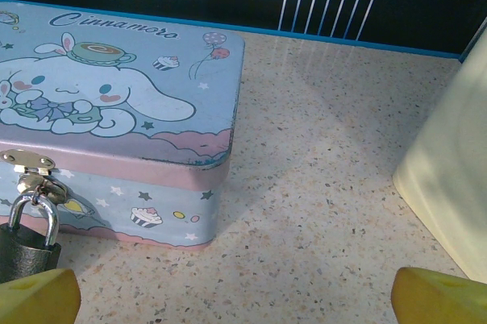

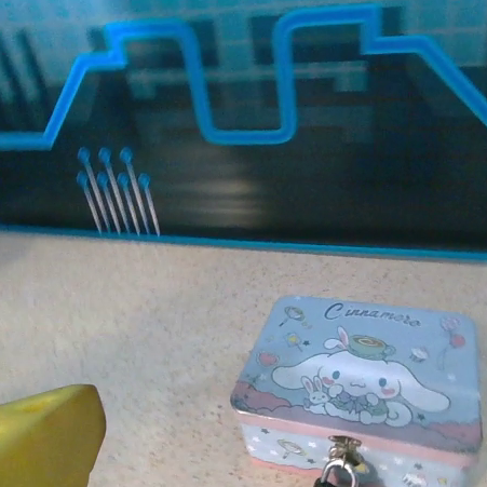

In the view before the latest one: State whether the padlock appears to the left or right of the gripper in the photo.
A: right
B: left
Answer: B
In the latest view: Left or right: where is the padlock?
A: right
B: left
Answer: A
